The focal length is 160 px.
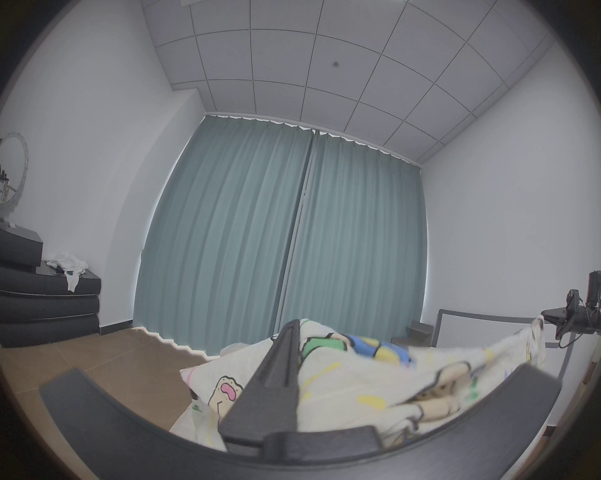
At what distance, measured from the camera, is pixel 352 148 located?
1.947 m

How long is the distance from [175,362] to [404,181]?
131.04 inches

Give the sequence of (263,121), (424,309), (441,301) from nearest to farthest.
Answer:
(441,301) → (424,309) → (263,121)

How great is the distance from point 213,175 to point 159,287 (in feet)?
4.438

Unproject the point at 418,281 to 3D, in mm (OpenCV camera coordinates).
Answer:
(1468, 508, 1683)

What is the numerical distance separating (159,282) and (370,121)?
3.019 meters

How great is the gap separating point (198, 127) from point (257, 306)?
2426 mm

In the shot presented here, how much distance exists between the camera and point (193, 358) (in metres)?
1.171

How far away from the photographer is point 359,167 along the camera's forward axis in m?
1.888

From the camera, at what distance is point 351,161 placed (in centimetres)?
189.1

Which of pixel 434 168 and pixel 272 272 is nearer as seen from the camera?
pixel 272 272

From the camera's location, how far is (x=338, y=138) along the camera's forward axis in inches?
76.69

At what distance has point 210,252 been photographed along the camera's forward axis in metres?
1.474

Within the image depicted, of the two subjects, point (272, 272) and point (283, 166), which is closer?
point (272, 272)

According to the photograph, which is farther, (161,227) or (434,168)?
(434,168)

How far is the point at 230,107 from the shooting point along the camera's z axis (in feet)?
5.583

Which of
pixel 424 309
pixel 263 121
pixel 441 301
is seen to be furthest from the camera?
pixel 263 121

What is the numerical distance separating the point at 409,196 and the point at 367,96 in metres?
1.355

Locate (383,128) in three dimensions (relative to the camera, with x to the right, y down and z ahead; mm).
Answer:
(1064, -1408, 1652)

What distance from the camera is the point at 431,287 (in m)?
1.568

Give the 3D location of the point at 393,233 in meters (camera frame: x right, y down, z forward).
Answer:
(1.115, -0.071, 1.752)

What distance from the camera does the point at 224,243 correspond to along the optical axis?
1.505 m

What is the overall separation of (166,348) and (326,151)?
285.4 cm
